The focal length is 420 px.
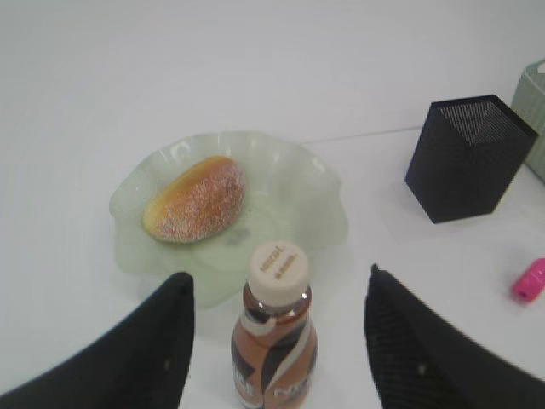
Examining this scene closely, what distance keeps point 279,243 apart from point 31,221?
0.335 metres

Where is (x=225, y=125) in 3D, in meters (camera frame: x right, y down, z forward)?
(-0.064, -0.087, 0.559)

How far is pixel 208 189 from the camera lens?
0.387 m

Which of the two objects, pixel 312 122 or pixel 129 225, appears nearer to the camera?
pixel 129 225

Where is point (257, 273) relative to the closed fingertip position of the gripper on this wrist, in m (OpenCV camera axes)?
(-0.010, 0.009, 0.084)

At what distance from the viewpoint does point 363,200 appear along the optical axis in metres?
0.467

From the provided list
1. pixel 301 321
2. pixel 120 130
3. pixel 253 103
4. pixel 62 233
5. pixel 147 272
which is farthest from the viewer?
pixel 253 103

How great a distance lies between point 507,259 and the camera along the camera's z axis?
41.5cm

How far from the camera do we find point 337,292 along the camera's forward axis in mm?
384

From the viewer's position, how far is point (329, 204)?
39.6 centimetres

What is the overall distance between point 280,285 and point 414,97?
0.494 metres

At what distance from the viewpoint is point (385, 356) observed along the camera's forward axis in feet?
0.338

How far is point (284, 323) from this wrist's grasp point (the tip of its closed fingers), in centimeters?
10.7

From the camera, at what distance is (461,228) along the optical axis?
1.449ft

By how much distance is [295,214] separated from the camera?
17.15 inches

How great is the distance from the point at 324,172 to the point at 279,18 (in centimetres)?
48.8

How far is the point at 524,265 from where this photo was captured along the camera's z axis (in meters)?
0.411

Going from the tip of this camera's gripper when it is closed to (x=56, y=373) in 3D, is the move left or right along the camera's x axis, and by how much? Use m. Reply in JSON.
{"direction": "left", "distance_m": 0.039}

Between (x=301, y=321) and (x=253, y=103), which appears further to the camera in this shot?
(x=253, y=103)

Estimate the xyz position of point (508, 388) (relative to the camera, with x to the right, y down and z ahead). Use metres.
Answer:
(0.037, 0.031, 0.066)

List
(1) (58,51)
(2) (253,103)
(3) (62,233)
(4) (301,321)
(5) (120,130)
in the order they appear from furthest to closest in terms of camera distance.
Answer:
(1) (58,51) → (2) (253,103) → (5) (120,130) → (3) (62,233) → (4) (301,321)

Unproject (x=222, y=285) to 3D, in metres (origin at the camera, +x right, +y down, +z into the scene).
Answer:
(-0.045, 0.085, 0.373)

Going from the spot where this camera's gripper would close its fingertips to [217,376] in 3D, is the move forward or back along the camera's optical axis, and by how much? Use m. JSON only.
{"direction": "forward", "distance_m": 0.210}

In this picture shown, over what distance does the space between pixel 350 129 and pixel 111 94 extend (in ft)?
1.128

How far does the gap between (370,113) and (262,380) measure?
421 millimetres

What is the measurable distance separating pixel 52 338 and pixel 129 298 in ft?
0.215

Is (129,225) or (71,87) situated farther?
(71,87)
